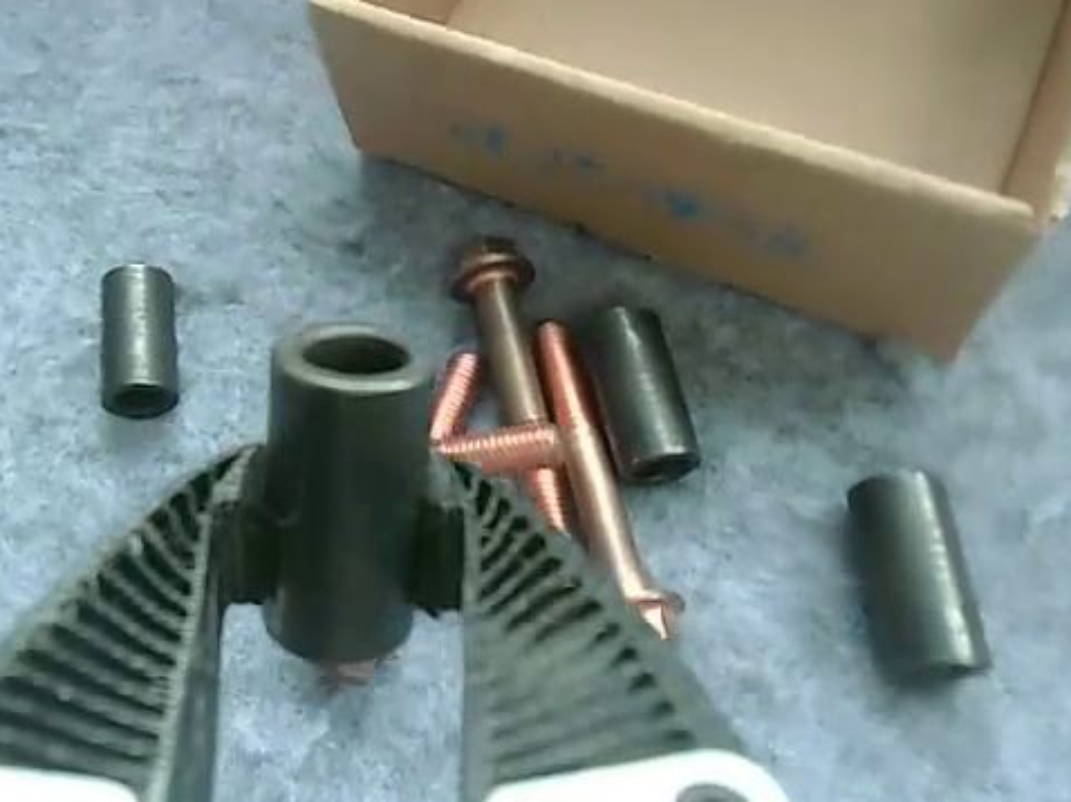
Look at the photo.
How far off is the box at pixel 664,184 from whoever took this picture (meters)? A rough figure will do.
I'd say 0.21 m.

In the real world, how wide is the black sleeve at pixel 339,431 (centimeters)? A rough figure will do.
Around 2 cm, I'd say.

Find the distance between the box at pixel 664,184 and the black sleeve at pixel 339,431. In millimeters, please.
The distance is about 127 mm.

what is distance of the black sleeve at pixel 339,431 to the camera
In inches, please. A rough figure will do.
That's 4 in.

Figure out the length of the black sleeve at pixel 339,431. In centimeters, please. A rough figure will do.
My estimate is 4 cm.

